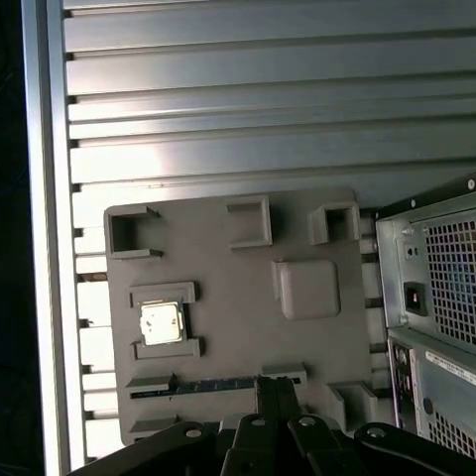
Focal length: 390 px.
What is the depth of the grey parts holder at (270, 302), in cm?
33.5
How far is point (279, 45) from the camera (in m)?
0.353
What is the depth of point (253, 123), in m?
0.350
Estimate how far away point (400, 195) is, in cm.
34.8
